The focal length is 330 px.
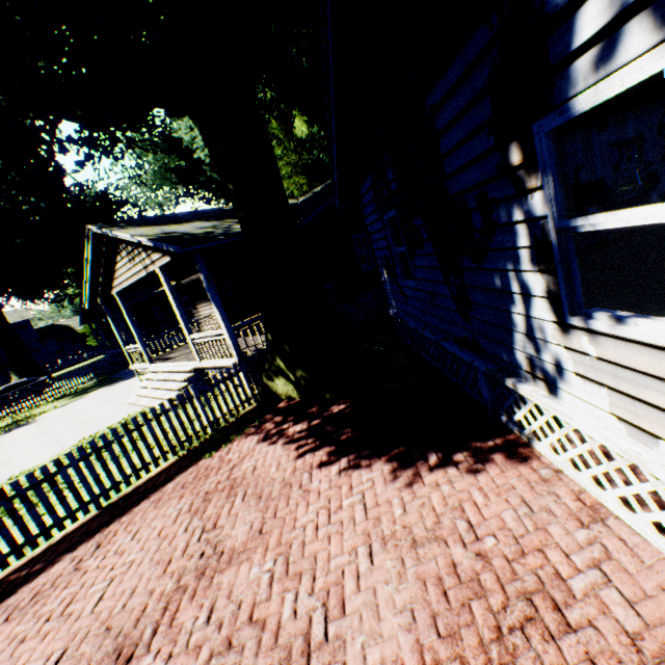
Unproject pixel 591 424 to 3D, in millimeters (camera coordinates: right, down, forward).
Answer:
(2231, 791, 2861)

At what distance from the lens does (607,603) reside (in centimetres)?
254

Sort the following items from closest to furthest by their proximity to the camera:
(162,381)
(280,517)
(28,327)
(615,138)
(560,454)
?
(560,454) → (280,517) → (615,138) → (162,381) → (28,327)

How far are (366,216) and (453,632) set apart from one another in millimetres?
8520

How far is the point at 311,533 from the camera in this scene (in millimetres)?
4121

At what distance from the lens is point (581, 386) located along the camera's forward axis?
2.94 m

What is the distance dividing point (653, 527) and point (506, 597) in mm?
1377

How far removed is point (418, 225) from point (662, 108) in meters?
9.57

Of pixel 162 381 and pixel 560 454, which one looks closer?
pixel 560 454

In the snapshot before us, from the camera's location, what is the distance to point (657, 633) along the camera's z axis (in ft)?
7.54

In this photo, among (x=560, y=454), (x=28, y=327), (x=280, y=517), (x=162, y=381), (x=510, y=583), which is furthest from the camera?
(x=28, y=327)

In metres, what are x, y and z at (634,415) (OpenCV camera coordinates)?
(2.25, 0.62, 2.48)

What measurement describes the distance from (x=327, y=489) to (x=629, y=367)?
3.83 m

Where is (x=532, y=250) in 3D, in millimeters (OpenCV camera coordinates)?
(1789, -730, 2975)

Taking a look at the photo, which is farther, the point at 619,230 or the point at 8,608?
the point at 619,230

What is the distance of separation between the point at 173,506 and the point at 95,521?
1.68m

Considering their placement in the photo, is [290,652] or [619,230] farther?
[619,230]

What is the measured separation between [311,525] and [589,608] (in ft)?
9.31

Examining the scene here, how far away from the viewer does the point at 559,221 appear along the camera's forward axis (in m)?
2.55

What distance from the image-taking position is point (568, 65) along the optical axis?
2.08 meters

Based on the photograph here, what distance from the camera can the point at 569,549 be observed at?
299cm

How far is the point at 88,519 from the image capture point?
6145mm

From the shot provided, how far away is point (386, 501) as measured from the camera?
4.23m
